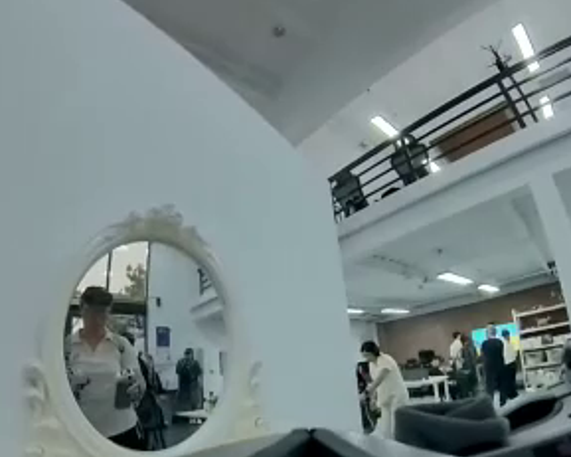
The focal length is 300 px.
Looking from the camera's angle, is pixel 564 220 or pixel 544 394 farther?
pixel 564 220

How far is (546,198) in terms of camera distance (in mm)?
1989

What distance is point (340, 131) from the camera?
199.14 inches

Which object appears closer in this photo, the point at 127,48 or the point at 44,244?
the point at 44,244

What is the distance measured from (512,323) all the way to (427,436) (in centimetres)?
719.4

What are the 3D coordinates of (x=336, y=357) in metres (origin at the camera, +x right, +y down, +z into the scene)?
(0.201, 0.500, 1.082)

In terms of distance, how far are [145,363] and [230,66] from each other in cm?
478.9

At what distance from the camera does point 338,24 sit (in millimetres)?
3737

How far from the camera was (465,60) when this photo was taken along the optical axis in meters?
3.64

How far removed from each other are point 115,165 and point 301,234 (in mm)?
721

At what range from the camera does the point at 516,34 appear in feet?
10.38

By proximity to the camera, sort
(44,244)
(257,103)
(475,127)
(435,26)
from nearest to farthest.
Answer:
(44,244) → (475,127) → (435,26) → (257,103)

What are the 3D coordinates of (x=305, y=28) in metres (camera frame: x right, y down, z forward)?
(0.244, -2.789, 3.888)

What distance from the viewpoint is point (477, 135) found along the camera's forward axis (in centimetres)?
283.0

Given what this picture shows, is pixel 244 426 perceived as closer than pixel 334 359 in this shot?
Yes

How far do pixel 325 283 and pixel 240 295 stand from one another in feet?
1.42

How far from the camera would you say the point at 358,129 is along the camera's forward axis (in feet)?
16.36

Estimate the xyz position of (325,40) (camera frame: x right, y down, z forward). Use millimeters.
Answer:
(522, -2664, 3969)

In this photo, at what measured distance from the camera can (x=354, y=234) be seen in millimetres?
3507

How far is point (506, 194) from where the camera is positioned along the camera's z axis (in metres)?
2.32

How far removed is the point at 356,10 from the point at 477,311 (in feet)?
19.60

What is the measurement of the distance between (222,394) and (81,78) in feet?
3.52

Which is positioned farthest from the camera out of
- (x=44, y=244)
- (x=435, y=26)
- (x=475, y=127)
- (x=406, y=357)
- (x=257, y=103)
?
(x=406, y=357)
